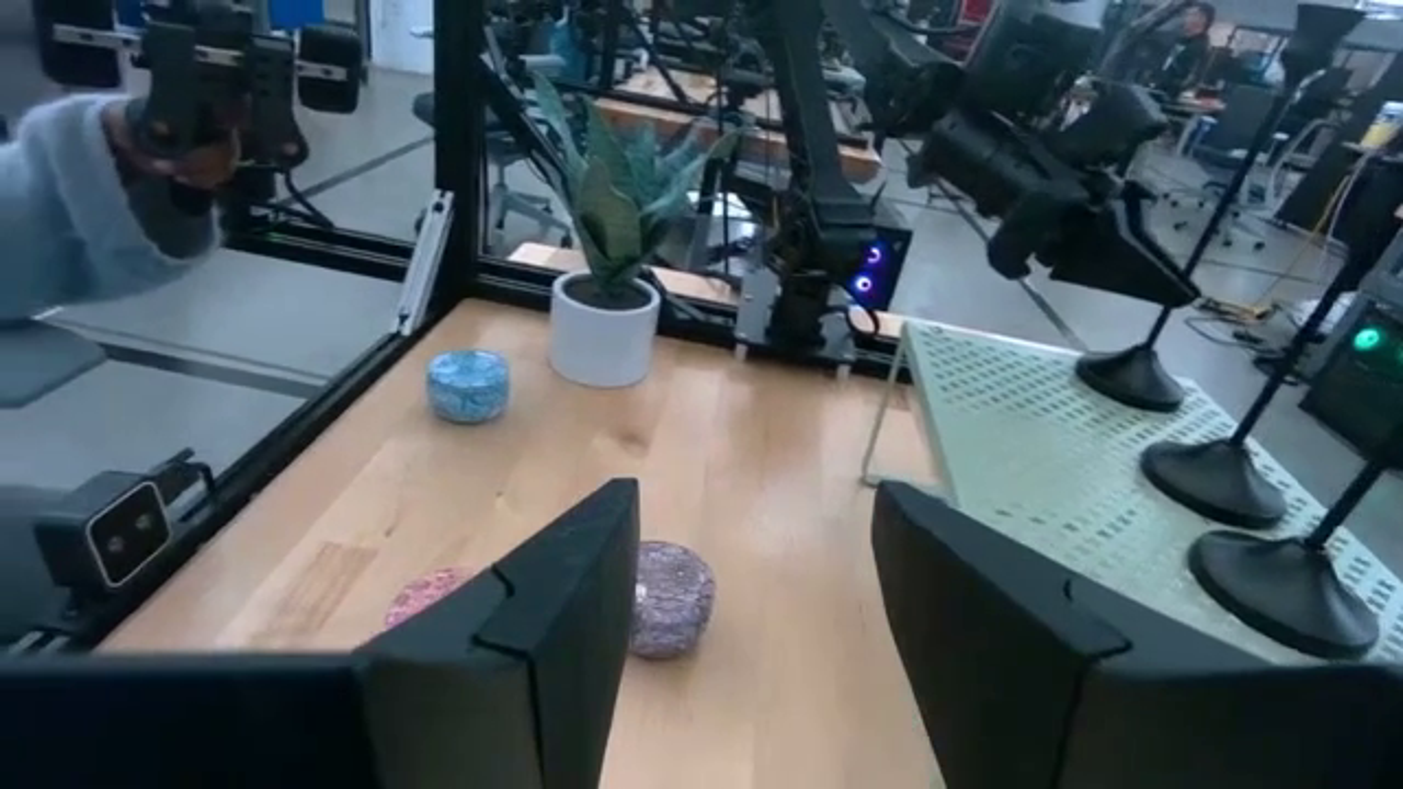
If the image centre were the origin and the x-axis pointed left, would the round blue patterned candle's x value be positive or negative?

Positive.

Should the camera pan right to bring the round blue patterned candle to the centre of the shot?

No.

